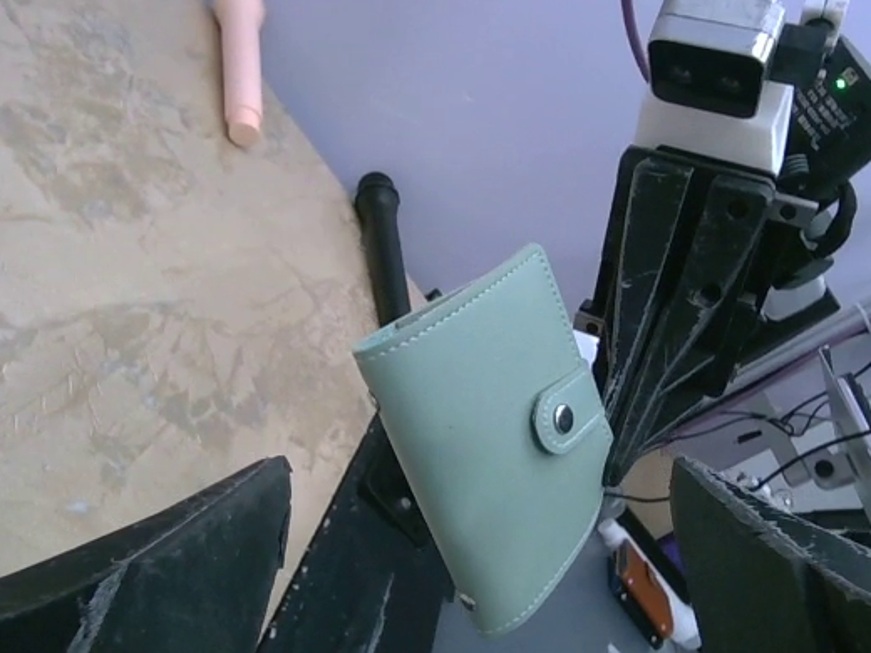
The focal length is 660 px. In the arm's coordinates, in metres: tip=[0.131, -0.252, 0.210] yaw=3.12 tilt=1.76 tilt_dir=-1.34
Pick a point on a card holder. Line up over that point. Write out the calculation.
Card holder: at (494, 437)
Where the gripper would land: left of the image
Offset right in the image ≈ 0.020 m
Offset up in the image ≈ 0.044 m
Image right, in the arm's axes = (cos(yaw), sin(yaw)) = (cos(3.12), sin(3.12)) = (-1.000, 0.022)
Image up, in the arm's axes = (-sin(yaw), cos(yaw)) = (-0.022, -1.000)
Move = offset right × image right + offset up × image up = 0.020 × (-1.000, 0.022) + 0.044 × (-0.022, -1.000) = (-0.021, -0.044) m
Goal = tip + move = (0.131, -0.252) + (-0.021, -0.044) = (0.110, -0.296) m
Distance to move = √((-0.021)² + (-0.044)²) = 0.049 m
Lined up before the move (within 0.02 m)? 0.049 ≥ 0.02, so no
